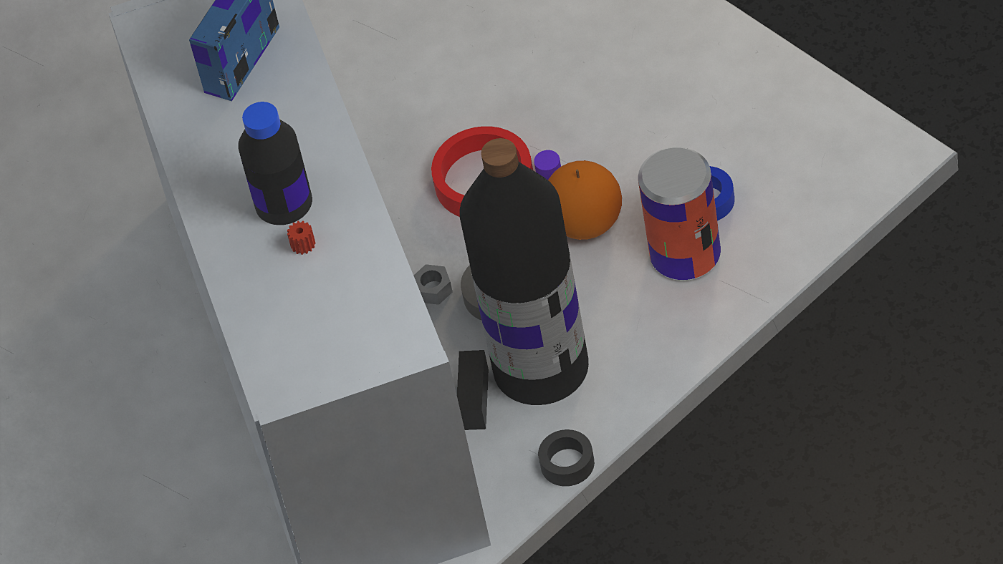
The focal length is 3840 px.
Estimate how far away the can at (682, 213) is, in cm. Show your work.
True size ≈ 6.5 cm
Endpoints: (644, 218), (715, 209)
Size in the image = sqrt((715 - 644)^2 + (218 - 209)^2) = 72 px
Depth = focal length * true size / size in the image = 3840 * 6.5 / 72 = 346.7 cm
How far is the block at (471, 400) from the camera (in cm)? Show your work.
True size ≈ 7.3 cm
Endpoints: (470, 430), (474, 351)
Size in the image = sqrt((474 - 470)^2 + (430 - 351)^2) = 79 px
Depth = focal length * true size / size in the image = 3840 * 7.3 / 79 = 354.8 cm
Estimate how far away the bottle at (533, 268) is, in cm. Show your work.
True size ≈ 8.7 cm
Endpoints: (473, 281), (570, 261)
Size in the image = sqrt((570 - 473)^2 + (281 - 261)^2) = 99 px
Depth = focal length * true size / size in the image = 3840 * 8.7 / 99 = 337.5 cm
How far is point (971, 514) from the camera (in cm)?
426.8
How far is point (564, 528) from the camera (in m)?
4.32
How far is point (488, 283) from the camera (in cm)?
334.0
